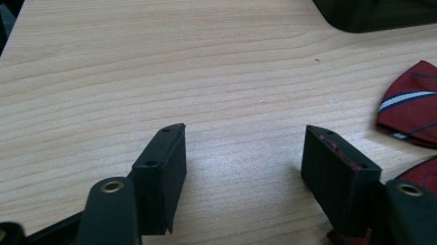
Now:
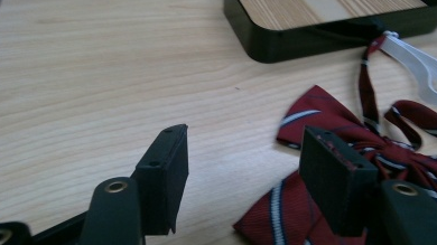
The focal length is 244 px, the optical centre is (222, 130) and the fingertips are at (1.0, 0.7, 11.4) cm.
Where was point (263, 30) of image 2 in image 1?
out of view
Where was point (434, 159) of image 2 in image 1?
out of view
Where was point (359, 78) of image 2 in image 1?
out of view
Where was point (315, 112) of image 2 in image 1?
[426, 94]
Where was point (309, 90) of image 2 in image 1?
[413, 66]
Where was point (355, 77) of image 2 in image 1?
out of view
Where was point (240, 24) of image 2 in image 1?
out of view
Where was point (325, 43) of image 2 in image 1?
[428, 11]
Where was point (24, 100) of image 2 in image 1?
[67, 58]
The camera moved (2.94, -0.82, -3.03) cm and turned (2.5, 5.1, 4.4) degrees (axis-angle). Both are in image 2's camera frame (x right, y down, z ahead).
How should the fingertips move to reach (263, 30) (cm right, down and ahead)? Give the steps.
In image 1: out of view, so can't triangulate
Estimated depth ~ 17.3 cm
Right of the camera = (x - centre x) * depth / focal length = (263 - 222) * 17.3 / 244 = 2.9 cm
Down from the camera = (y - centre y) * depth / focal length = (30 - 130) * 17.3 / 244 = -7.1 cm
Offset = (right, down, depth) - fingertips = (2.9, -7.1, 17.3) - (1.0, 0.7, 11.4) = (1.9, -7.8, 5.9) cm
Between the fingers? no
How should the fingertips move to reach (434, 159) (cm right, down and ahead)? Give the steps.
In image 1: out of view, so can't triangulate
Estimated depth ~ 13.8 cm
Right of the camera = (x - centre x) * depth / focal length = (434 - 222) * 13.8 / 244 = 12.0 cm
Down from the camera = (y - centre y) * depth / focal length = (159 - 130) * 13.8 / 244 = 1.6 cm
Offset = (right, down, depth) - fingertips = (12.0, 1.6, 13.8) - (1.0, 0.7, 11.4) = (11.0, 0.9, 2.4) cm
Between the fingers? no
